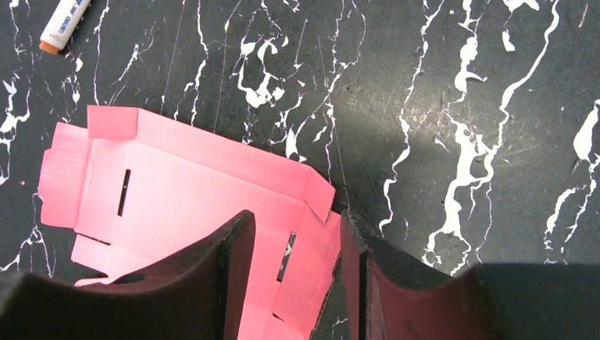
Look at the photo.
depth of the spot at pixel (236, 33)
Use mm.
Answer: The depth is 211 millimetres.
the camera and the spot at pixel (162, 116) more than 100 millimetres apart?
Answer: Yes
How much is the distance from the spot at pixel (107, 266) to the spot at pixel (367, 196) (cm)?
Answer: Close to 19.1 centimetres.
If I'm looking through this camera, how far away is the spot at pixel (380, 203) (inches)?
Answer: About 7.8 inches from the camera.
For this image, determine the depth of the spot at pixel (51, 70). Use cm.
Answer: Maybe 24.6 centimetres.
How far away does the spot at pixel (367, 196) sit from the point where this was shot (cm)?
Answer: Its depth is about 20.0 centimetres.
